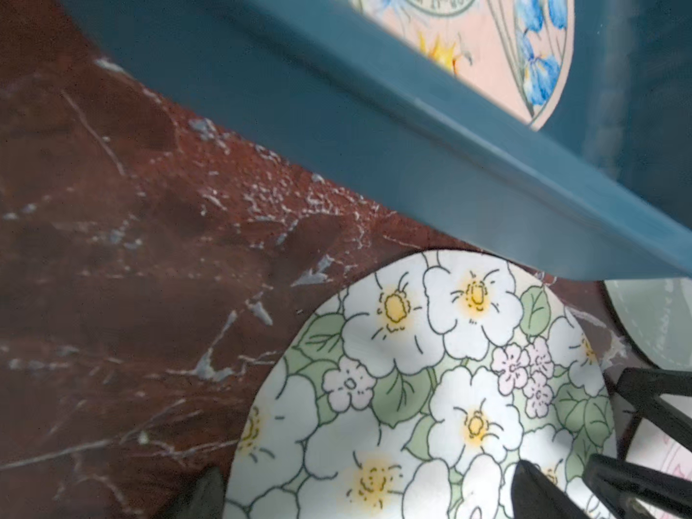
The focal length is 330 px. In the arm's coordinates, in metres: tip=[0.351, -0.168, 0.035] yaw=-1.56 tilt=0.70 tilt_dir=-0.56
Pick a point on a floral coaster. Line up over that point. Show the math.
Floral coaster: at (437, 377)
Spot straight below the gripper: (343, 451)
Error right in the picture ~ 0.038 m
Error up in the picture ~ 0.022 m
Picture right, in the arm's axes = (cos(yaw), sin(yaw)) = (cos(-1.56), sin(-1.56)) = (0.011, -1.000)
Picture up, in the arm's axes = (-sin(yaw), cos(yaw)) = (1.000, 0.011)
Move = error right * picture right + error up * picture up = 0.038 * (0.011, -1.000) + 0.022 * (1.000, 0.011) = (0.022, -0.038) m
Goal = tip + move = (0.351, -0.168) + (0.022, -0.038) = (0.373, -0.206) m
Distance to move = sqrt(0.022**2 + (-0.038)**2) = 0.044 m
Lined up before the move (within 0.02 m)? 0.044 >= 0.02, so no
